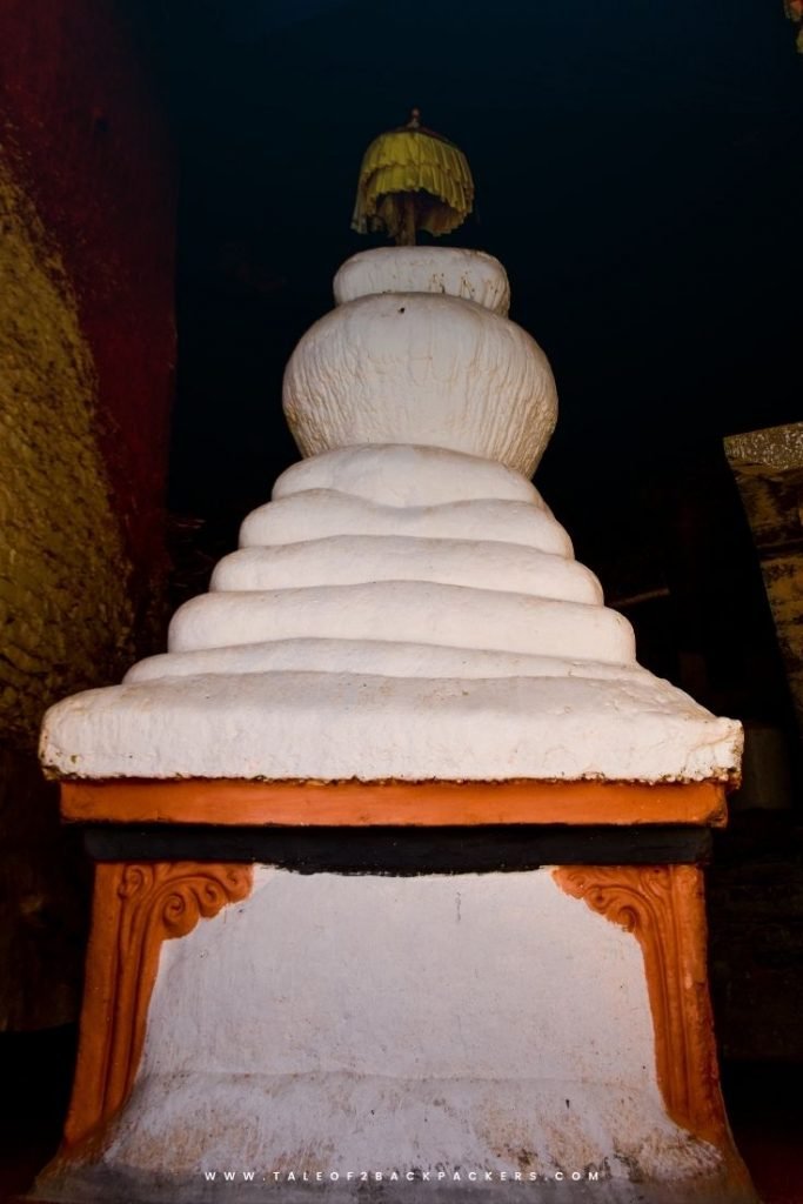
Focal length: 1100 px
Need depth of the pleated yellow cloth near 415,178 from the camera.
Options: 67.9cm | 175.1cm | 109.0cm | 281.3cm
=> 281.3cm
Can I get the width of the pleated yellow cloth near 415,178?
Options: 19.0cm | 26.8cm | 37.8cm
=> 26.8cm
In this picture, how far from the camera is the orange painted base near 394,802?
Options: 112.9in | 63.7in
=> 63.7in
